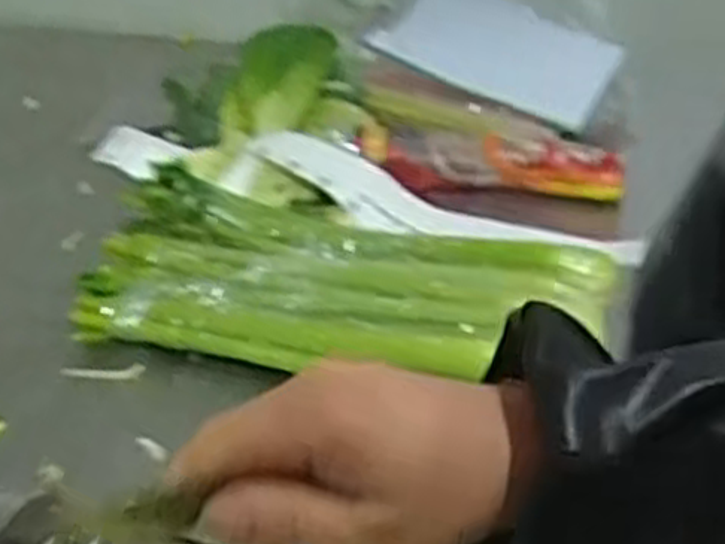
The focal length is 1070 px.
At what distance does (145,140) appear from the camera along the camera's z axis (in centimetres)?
120.7

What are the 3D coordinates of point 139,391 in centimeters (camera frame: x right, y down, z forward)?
(-17.6, 9.4, 84.3)

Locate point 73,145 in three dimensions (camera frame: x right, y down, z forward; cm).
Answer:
(-35.5, -15.6, 129.7)

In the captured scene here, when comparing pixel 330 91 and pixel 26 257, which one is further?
pixel 330 91

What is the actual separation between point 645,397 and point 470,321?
53.8 centimetres

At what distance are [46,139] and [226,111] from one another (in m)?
0.249

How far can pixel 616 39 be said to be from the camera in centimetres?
149.9

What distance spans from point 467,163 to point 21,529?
30.61 inches

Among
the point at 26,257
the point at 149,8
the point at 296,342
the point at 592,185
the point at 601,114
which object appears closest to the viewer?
the point at 296,342

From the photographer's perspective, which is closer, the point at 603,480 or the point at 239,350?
the point at 603,480

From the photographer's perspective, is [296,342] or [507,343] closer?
[507,343]

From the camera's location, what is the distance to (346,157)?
112.3 cm

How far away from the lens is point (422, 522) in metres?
0.341

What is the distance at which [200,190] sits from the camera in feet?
3.348

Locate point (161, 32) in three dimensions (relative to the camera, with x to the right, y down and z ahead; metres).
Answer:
(-0.315, -0.377, 1.656)

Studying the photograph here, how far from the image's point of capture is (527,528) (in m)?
0.345

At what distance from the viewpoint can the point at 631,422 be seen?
0.340m

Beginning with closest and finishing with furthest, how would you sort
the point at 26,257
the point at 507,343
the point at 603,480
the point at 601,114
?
1. the point at 603,480
2. the point at 507,343
3. the point at 26,257
4. the point at 601,114

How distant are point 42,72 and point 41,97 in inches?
1.28

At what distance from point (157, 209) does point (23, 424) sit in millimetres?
278

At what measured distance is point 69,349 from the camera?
0.908 m

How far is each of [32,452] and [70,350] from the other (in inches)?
5.13

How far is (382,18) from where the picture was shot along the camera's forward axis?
1527mm
